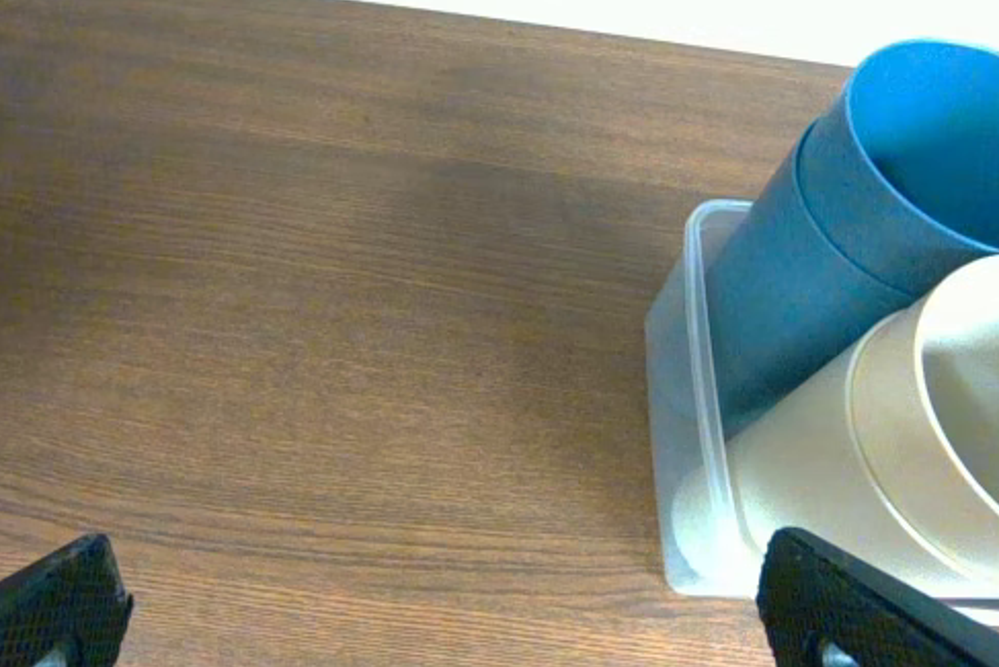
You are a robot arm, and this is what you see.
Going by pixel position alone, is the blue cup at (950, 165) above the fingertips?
Yes.
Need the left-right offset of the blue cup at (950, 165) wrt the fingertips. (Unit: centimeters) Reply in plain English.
Lining my fingers up with the blue cup at (950, 165) takes a sideways move of 20.2 cm right.
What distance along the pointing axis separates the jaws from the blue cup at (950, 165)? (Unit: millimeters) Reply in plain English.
The forward distance from the fingertips along the tool axis to the blue cup at (950, 165) is 197 mm.
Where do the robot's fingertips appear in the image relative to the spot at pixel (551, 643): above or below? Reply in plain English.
The robot's fingertips appear above the spot at pixel (551, 643) in the image.
